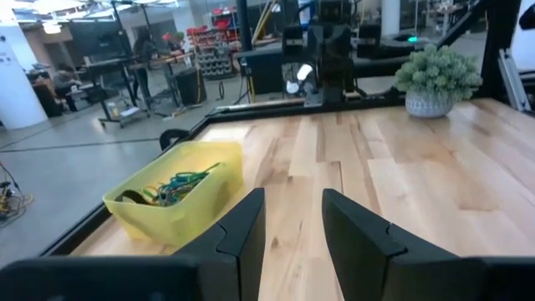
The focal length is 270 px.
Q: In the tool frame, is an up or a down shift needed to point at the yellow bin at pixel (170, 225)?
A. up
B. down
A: B. down
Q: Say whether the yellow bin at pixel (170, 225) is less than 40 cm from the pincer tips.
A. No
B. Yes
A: B. Yes
